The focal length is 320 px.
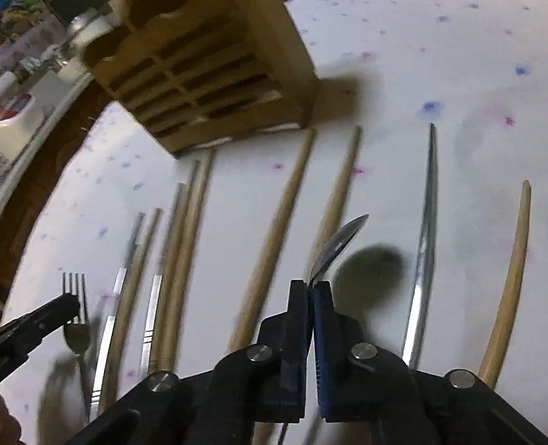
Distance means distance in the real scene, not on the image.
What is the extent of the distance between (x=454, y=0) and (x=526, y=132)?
0.198m

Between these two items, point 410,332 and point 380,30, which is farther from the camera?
point 380,30

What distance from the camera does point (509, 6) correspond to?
17.2cm

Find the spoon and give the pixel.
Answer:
(340,243)

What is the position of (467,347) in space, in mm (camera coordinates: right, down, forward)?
(69, 47, 95)

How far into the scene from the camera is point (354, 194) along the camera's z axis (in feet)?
0.523

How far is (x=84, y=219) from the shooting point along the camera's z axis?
0.325 meters

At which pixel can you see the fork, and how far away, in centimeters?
(77,340), 19.4 centimeters

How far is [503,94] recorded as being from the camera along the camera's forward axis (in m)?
0.138

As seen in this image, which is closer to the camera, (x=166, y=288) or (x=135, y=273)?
(x=166, y=288)

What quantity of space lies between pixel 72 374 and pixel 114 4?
203.3 centimetres

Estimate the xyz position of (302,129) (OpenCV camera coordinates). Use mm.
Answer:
(19, -63, 211)

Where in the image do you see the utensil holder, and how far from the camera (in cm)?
(216, 59), 18.1 cm

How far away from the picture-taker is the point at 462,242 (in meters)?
0.116

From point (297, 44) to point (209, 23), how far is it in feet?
0.253

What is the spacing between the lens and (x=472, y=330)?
0.097 metres

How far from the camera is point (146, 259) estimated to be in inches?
8.66

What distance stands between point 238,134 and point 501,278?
0.204 meters

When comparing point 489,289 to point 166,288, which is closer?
point 489,289

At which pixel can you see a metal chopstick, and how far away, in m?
(426, 235), 0.127 m

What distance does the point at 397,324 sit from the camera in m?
0.114
